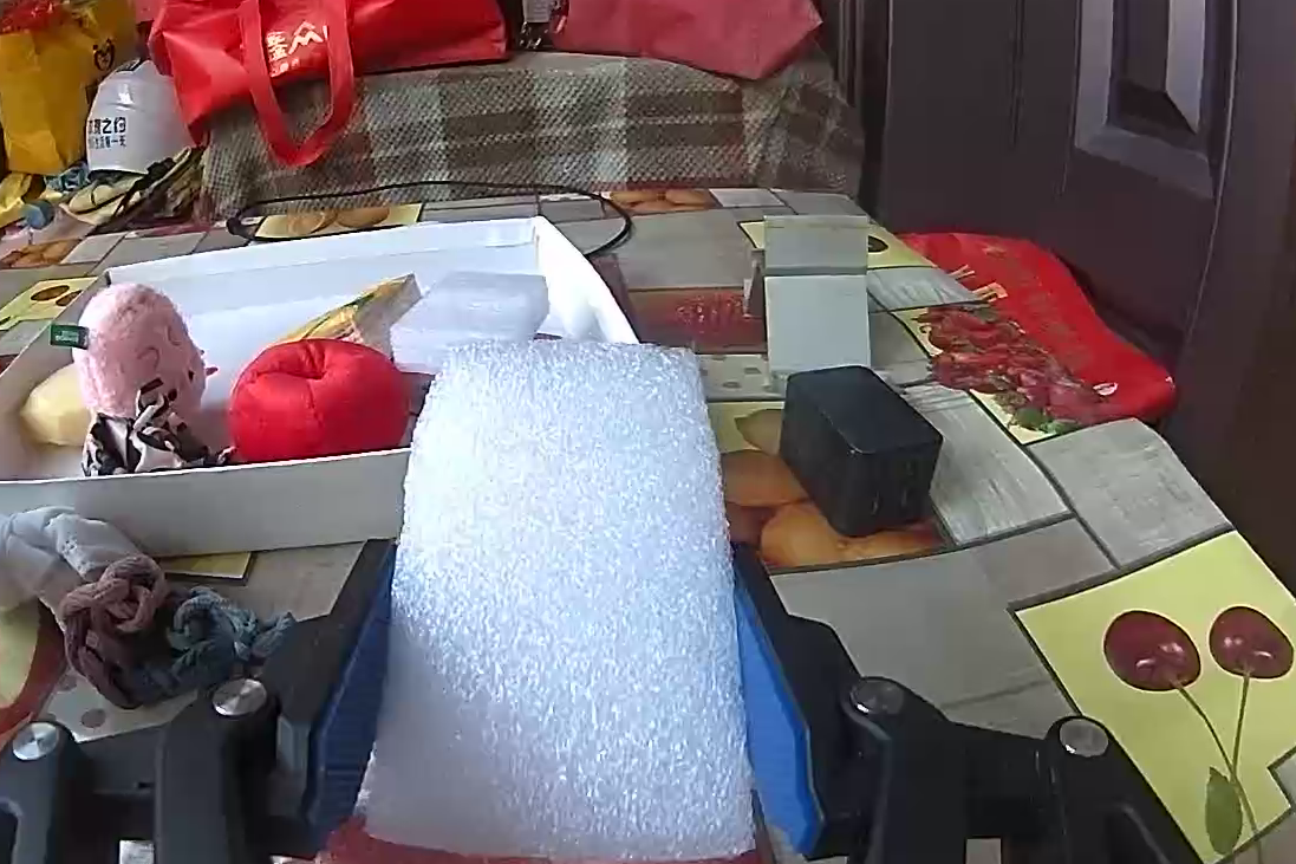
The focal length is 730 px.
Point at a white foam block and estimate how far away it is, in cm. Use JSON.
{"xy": [562, 701], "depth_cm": 9.1}
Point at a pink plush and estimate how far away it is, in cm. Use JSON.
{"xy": [136, 327], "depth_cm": 26.5}
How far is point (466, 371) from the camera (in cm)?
13.1
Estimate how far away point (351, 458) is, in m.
0.23
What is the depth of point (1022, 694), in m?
0.17
